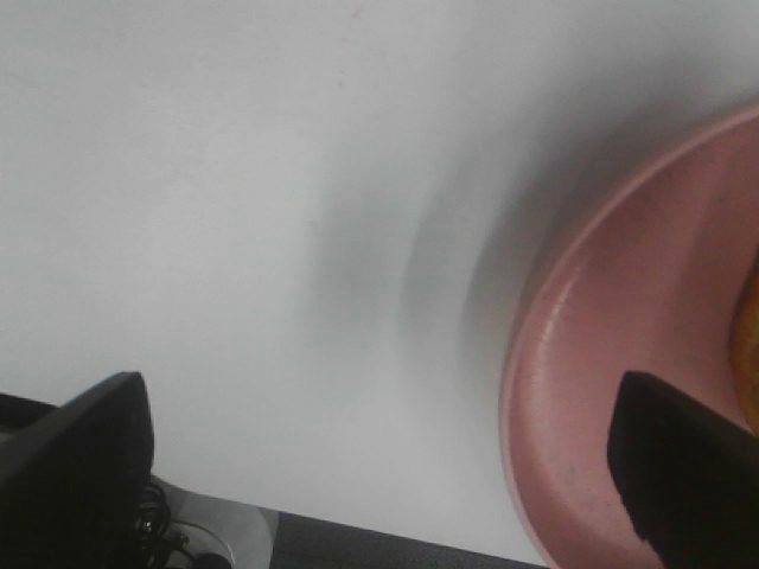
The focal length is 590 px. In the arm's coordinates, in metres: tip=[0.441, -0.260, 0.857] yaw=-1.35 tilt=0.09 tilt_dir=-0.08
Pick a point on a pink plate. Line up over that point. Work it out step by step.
Pink plate: at (581, 368)
Going straight down, the gripper lands at: (367, 271)
Gap right in the picture ≈ 0.080 m
Gap up in the picture ≈ -0.035 m
Picture right, in the arm's axes = (cos(yaw), sin(yaw)) = (cos(-1.35), sin(-1.35)) = (0.219, -0.976)
Picture up, in the arm's axes = (-sin(yaw), cos(yaw)) = (0.976, 0.219)
Move = gap right · picture right + gap up · picture up = 0.080 · (0.219, -0.976) + (-0.035) · (0.976, 0.219) = (-0.017, -0.086) m
New position = tip + move = (0.441, -0.260) + (-0.017, -0.086) = (0.424, -0.346) m
Distance to move = √((-0.017)² + (-0.086)²) = 0.088 m
Already lined up (within 0.02 m)? 0.088 ≥ 0.02, so no
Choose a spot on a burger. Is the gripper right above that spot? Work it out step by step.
Burger: at (751, 356)
Going straight down, the gripper lands at: (367, 271)
Gap right in the picture ≈ 0.136 m
Gap up in the picture ≈ -0.028 m
Picture right, in the arm's axes = (cos(yaw), sin(yaw)) = (cos(-1.35), sin(-1.35)) = (0.219, -0.976)
Picture up, in the arm's axes = (-sin(yaw), cos(yaw)) = (0.976, 0.219)
Move = gap right · picture right + gap up · picture up = 0.136 · (0.219, -0.976) + (-0.028) · (0.976, 0.219) = (0.002, -0.139) m
New position = tip + move = (0.441, -0.260) + (0.002, -0.139) = (0.443, -0.399) m
Distance to move = √(0.002² + (-0.139)²) = 0.139 m
Lined up (within 0.02 m)? 0.139 ≥ 0.02, so no
